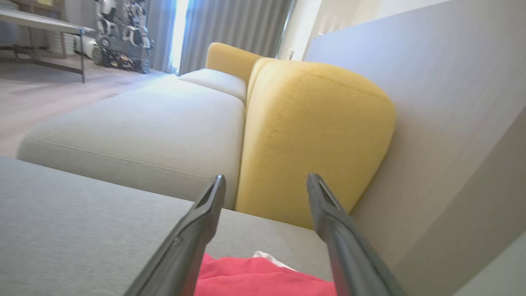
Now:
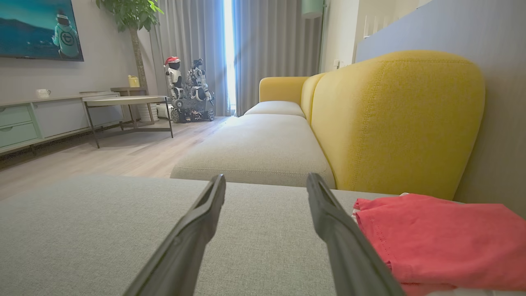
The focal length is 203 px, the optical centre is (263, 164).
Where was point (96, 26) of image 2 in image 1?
out of view
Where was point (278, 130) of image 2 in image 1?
[199, 112]
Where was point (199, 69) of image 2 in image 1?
[139, 6]
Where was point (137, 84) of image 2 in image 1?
[48, 2]
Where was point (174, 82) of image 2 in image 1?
[104, 13]
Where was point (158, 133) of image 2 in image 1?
[64, 73]
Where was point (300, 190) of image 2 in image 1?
[166, 208]
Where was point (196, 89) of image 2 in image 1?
[131, 30]
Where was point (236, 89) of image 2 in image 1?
[182, 44]
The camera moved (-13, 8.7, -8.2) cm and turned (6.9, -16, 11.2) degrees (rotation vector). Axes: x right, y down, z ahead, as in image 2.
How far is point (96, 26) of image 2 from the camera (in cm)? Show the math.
In image 1: out of view, so can't triangulate
Depth by eye ≈ 235.2 cm
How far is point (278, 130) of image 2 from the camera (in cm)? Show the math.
In image 1: (199, 112)
Lens distortion: small
With the camera's turn undone = (199, 112) rotated by (-6.9, 16, -11.2) degrees = (252, 146)
Disparity in x = 252 − 278 = -26 px
Pixels from centre = 252 − 263 = -11 px
Depth = (focal length × move right − pixels from centre × move ahead) ÷ disparity = (203 × (-13) − (-11) × (-8.2)) ÷ (-26) = (-2639 − 90.2) ÷ (-26) = -2729.2 ÷ (-26) = 105.0 cm
